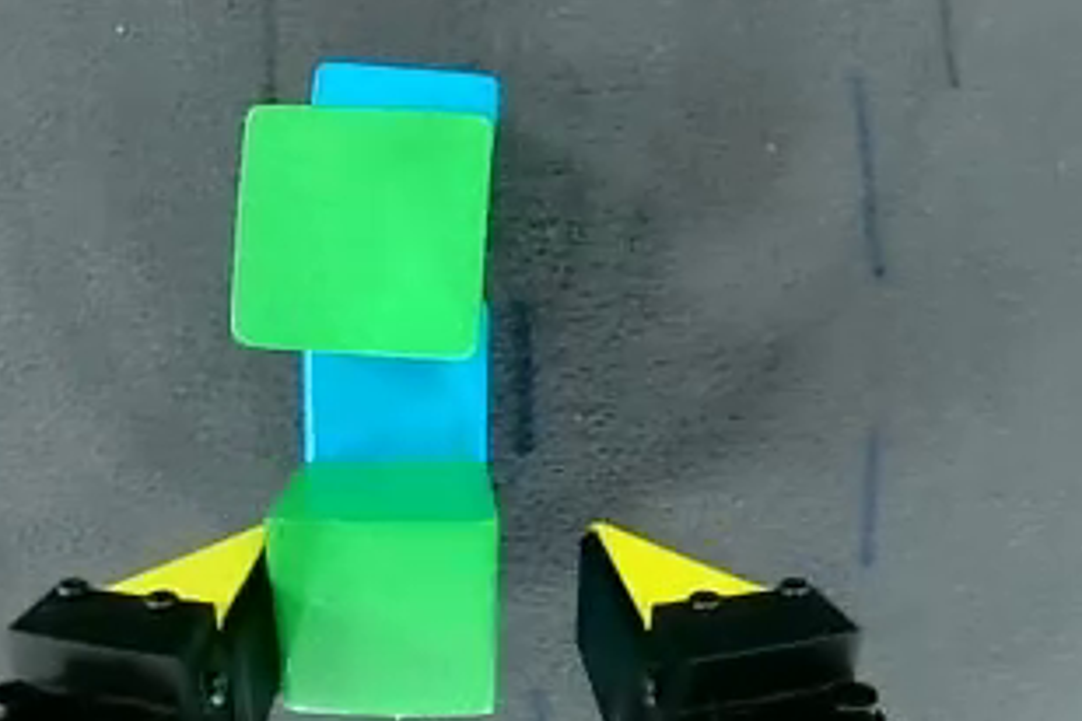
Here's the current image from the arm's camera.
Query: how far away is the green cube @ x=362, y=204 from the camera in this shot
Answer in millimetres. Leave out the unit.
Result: 86
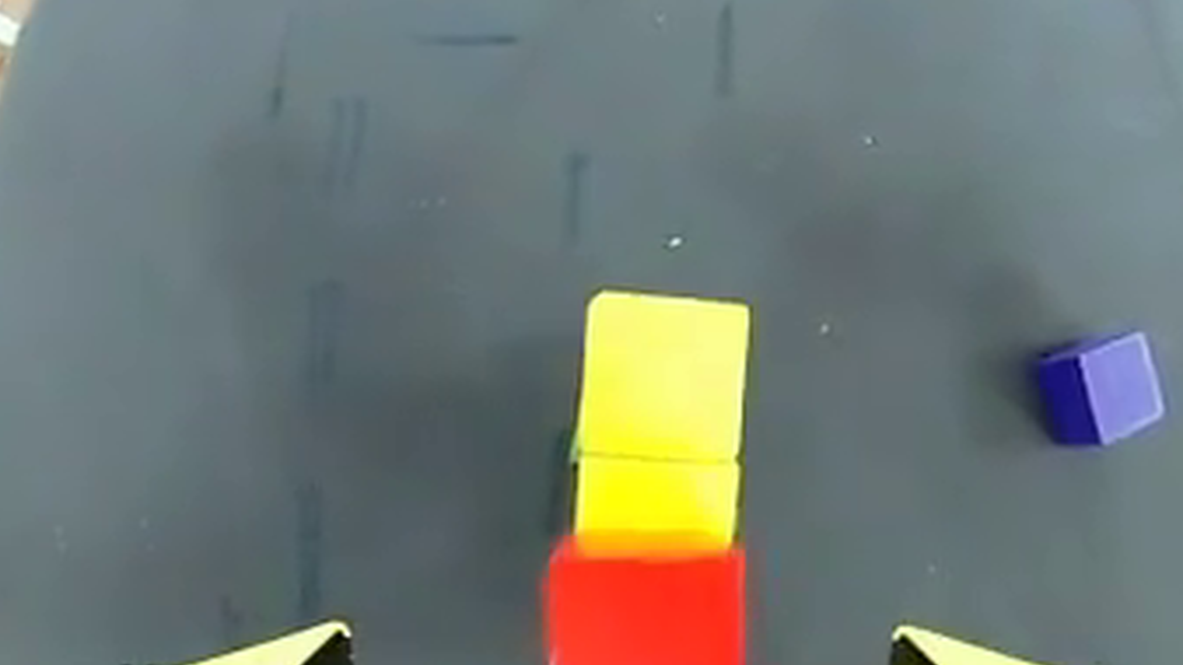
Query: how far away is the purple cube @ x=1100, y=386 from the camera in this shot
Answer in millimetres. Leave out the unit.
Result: 192
